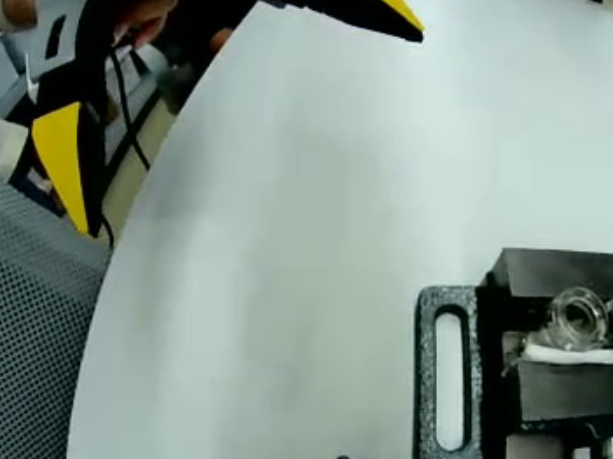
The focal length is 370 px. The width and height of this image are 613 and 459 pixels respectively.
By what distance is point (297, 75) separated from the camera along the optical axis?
283mm

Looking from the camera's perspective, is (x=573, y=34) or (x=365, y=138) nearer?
(x=365, y=138)

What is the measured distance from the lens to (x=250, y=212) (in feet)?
0.668

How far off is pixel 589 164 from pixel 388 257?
14.8 cm

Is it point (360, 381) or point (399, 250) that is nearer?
point (360, 381)

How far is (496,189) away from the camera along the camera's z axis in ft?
0.591

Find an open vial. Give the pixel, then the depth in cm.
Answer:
(577, 316), 8.9 cm

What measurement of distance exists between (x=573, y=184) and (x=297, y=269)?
164mm

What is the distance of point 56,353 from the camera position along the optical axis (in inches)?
7.53

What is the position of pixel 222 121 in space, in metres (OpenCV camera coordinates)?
(-0.063, -0.083, 0.266)

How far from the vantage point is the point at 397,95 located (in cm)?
24.4

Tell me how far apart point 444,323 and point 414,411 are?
0.127 ft

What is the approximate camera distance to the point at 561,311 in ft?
0.292

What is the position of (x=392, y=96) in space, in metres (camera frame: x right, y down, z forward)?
(0.057, -0.094, 0.243)

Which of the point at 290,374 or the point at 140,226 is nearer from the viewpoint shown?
the point at 290,374

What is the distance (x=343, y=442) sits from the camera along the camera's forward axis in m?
0.125

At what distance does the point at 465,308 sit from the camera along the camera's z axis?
0.459ft

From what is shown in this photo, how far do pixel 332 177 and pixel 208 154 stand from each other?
92mm
